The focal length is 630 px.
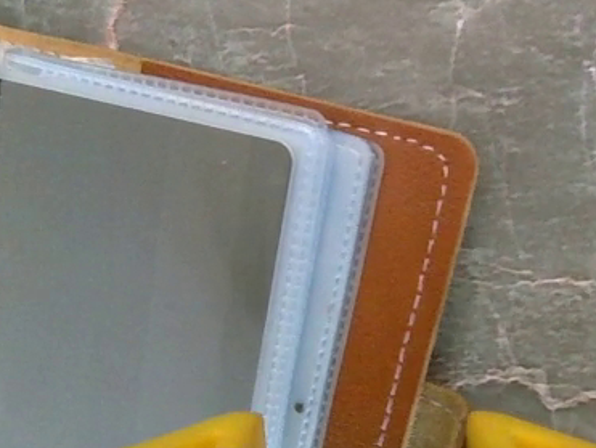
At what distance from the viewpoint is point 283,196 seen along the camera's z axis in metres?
0.092

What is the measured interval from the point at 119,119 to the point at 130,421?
5.2 cm

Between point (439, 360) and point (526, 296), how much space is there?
18 mm

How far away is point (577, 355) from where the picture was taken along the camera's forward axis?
0.095 meters

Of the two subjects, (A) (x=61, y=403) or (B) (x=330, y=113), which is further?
(A) (x=61, y=403)

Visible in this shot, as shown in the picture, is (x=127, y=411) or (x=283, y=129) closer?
(x=283, y=129)

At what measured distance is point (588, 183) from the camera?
9.0 cm

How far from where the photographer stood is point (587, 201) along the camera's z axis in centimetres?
9.0

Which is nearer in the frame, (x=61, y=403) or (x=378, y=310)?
(x=378, y=310)

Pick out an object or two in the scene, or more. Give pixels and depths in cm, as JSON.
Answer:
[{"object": "dark grey card", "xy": [118, 293], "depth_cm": 10.6}]

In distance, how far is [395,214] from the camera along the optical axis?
9.0cm

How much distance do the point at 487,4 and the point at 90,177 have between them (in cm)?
6.7

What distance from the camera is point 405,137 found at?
8.8 centimetres

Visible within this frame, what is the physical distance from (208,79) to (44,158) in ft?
0.097

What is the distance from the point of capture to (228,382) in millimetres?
103

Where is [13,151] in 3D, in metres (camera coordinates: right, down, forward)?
(-0.046, -0.012, 0.106)

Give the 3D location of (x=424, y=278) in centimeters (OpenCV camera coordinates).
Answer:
(1.9, 0.8, 9.1)

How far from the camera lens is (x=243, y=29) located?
10.4 cm
